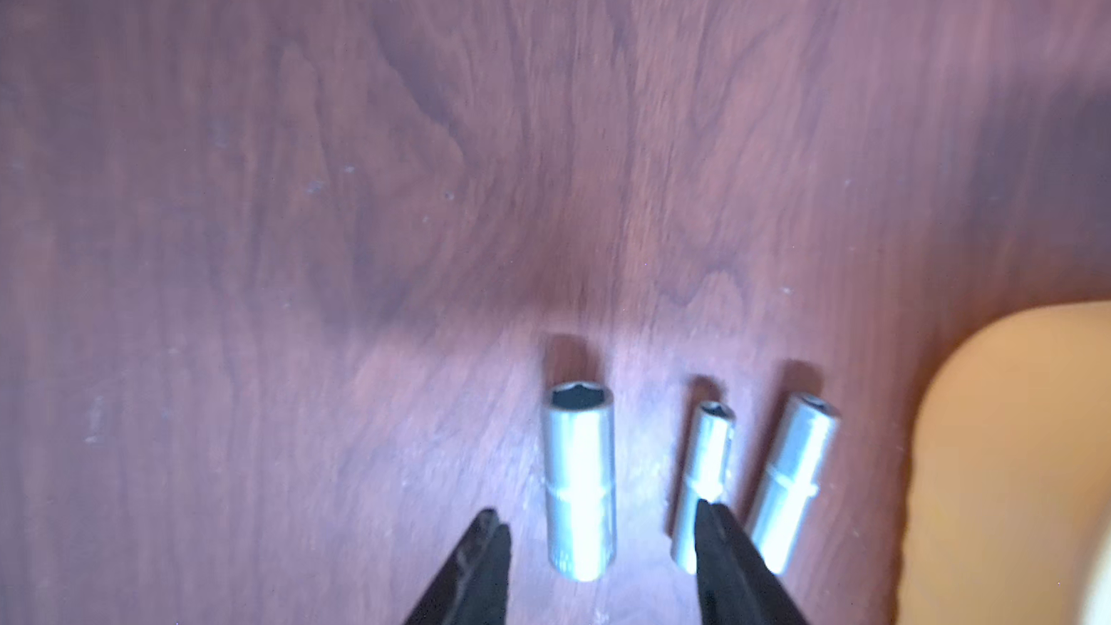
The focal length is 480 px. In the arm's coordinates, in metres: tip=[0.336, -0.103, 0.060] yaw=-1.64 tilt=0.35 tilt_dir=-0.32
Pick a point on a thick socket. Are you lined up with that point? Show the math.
Thick socket: at (576, 476)
Going straight down, the gripper lands at: (599, 431)
Error right in the picture ≈ -0.005 m
Error up in the picture ≈ -0.011 m
Picture right, in the arm's axes = (cos(yaw), sin(yaw)) = (cos(-1.64), sin(-1.64)) = (-0.069, -0.998)
Picture up, in the arm's axes = (-sin(yaw), cos(yaw)) = (0.998, -0.069)
Move = error right * picture right + error up * picture up = -0.005 * (-0.069, -0.998) + (-0.011) * (0.998, -0.069) = (-0.011, 0.006) m
New position = tip + move = (0.336, -0.103) + (-0.011, 0.006) = (0.325, -0.097) m
Length of the move = sqrt((-0.011)^2 + 0.006^2) = 0.013 m
Lined up (within 0.02 m)? 0.013 < 0.02, so yes
